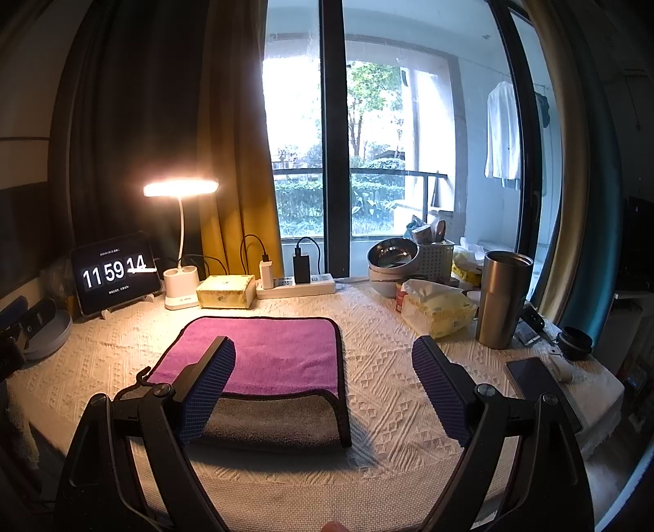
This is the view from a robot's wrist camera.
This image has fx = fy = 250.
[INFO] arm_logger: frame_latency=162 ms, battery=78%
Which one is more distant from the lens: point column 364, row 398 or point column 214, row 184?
point column 214, row 184

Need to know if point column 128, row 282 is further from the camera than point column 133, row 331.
yes

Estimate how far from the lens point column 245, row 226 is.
62.4 cm

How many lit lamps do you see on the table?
One

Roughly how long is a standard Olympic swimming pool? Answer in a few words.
50 metres

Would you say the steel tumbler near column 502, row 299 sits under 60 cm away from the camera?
yes

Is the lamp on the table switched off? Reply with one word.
No

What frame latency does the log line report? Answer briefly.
162 ms

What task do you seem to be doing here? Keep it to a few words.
Folding a cloth

